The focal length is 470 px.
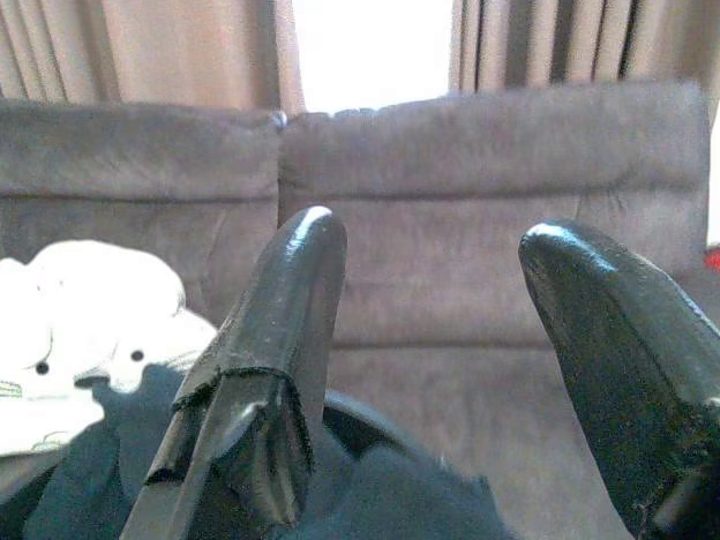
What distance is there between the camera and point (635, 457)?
0.216ft

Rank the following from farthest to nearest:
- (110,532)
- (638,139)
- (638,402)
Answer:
(638,139), (110,532), (638,402)

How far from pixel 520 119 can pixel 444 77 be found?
1.102 ft

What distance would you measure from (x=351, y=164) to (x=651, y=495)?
915mm

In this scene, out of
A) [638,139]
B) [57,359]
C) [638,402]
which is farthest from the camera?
[638,139]

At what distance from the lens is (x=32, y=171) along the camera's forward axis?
969 millimetres

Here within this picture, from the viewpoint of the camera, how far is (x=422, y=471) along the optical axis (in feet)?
0.84

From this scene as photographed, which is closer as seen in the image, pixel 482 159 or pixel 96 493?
pixel 96 493

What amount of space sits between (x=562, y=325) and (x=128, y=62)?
1.35 metres

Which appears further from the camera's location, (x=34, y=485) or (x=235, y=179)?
(x=235, y=179)

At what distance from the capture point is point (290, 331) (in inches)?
2.47

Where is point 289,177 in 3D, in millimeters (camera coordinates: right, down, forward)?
(-149, -194, 972)

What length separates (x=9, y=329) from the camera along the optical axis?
65.9 cm

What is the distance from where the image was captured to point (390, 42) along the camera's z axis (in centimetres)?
115.4

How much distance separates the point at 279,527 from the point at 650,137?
40.66 inches

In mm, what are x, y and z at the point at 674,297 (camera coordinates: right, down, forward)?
(43, 4, 64)

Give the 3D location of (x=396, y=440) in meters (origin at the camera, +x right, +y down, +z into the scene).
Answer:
(0.023, 0.107, 0.294)

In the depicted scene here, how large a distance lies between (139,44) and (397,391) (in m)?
1.04

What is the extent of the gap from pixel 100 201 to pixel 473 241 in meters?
0.77

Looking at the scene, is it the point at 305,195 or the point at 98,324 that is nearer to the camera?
the point at 98,324

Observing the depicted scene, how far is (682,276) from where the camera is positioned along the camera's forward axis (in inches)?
35.30

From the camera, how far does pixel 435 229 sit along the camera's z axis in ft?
3.00

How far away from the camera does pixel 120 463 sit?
1.003 feet
